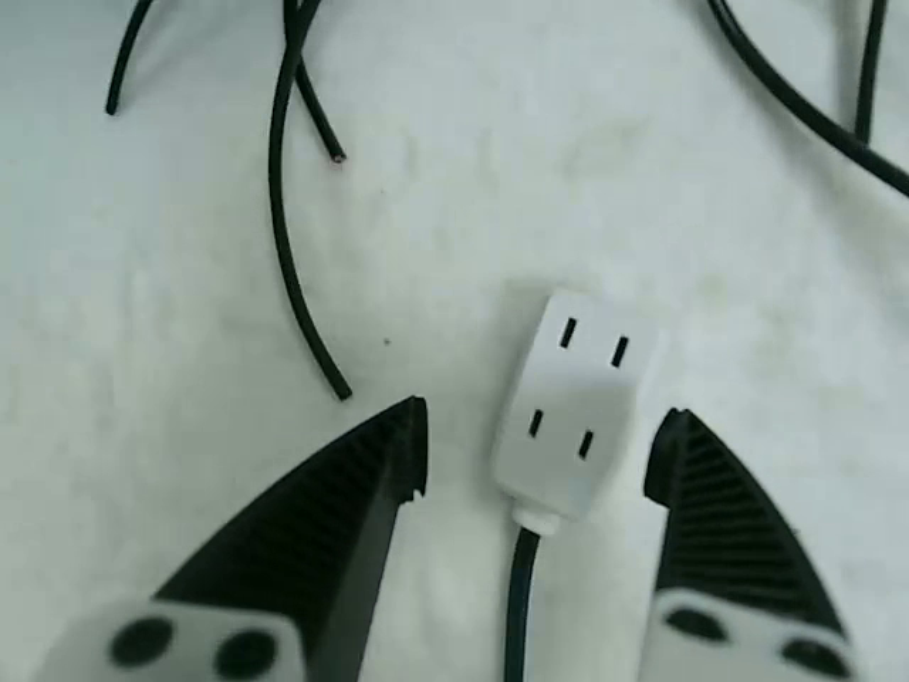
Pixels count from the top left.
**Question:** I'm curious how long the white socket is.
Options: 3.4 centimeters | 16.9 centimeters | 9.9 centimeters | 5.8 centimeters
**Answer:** 5.8 centimeters

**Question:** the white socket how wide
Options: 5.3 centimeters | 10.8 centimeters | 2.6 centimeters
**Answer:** 2.6 centimeters

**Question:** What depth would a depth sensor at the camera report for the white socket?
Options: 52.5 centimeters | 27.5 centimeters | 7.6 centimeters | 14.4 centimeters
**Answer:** 14.4 centimeters

